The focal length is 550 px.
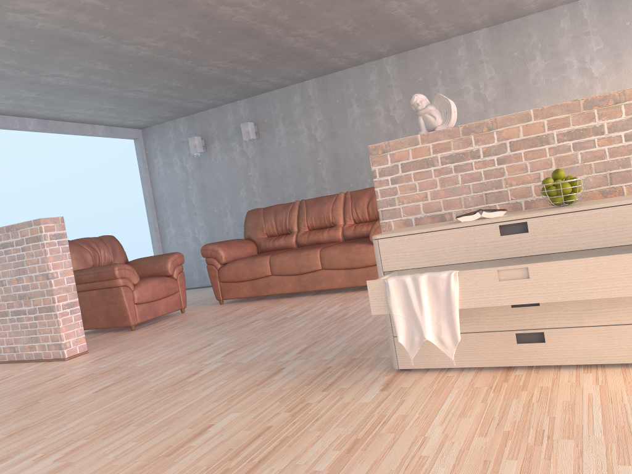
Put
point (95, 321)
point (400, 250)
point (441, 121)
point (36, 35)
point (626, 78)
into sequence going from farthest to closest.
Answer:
point (626, 78), point (95, 321), point (36, 35), point (441, 121), point (400, 250)

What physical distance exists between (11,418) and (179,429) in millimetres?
1119

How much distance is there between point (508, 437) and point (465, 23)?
198 inches

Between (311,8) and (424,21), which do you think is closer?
(311,8)

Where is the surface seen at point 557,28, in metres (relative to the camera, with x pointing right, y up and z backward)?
(2.49, 2.15, -5.65)

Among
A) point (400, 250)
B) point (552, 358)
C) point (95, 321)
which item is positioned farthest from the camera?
point (95, 321)

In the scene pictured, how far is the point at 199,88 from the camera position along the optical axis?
21.2 ft

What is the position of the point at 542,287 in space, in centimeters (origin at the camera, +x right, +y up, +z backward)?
(79, -18, -191)

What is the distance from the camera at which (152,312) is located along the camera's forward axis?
513 cm

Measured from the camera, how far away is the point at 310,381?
249 cm

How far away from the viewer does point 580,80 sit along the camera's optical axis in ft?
18.4

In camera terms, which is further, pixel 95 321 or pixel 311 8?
pixel 95 321

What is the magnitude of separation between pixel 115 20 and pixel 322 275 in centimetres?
275

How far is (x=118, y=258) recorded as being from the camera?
5.69 meters

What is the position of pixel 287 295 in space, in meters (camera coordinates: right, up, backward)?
(-0.29, -0.60, -5.57)

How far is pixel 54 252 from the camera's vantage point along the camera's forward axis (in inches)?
159

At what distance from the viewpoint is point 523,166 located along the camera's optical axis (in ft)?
8.26

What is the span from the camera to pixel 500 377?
213 centimetres

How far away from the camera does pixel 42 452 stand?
2.14 m

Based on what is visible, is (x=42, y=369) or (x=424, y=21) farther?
(x=424, y=21)

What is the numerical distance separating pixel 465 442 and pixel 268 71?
17.5 ft

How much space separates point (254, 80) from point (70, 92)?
204 centimetres

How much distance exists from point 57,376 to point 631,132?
3501 mm
